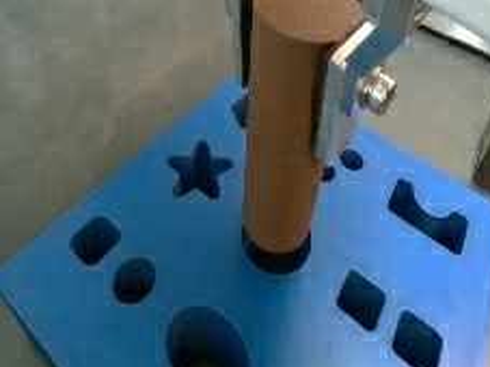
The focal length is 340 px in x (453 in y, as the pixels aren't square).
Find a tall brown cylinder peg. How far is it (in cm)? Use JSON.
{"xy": [298, 16], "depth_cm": 12.0}
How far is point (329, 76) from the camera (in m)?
0.11
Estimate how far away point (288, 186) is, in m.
0.15
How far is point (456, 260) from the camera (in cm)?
20.9
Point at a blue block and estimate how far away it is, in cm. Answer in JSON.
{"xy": [296, 352], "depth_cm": 16.7}
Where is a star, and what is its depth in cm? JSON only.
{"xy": [199, 171], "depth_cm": 25.5}
